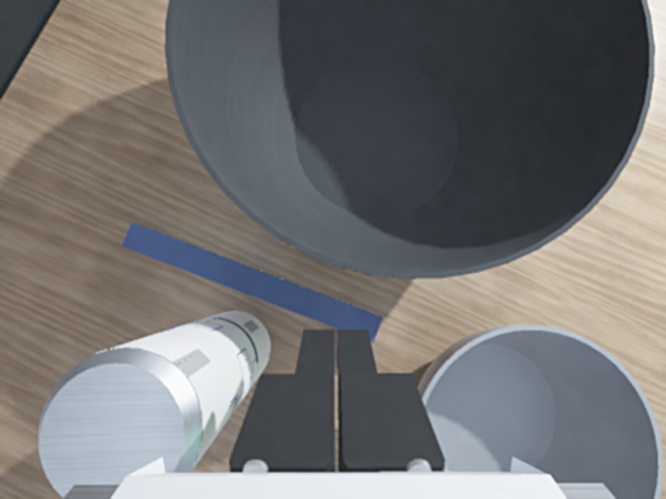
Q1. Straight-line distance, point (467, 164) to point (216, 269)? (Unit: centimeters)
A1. 20.3 cm

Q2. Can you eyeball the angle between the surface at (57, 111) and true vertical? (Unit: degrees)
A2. 90 degrees

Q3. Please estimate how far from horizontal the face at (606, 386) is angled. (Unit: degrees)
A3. 75 degrees

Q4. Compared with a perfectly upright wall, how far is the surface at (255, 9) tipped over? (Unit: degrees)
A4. 20 degrees

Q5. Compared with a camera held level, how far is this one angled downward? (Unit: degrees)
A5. 85 degrees

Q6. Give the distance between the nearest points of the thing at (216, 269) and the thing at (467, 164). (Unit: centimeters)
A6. 4.6 cm

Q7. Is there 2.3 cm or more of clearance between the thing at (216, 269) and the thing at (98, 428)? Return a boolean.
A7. false

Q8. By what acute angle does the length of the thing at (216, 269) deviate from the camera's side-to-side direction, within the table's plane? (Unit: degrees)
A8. 21 degrees

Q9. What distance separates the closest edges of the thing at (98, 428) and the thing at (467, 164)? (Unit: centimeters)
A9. 5.5 cm

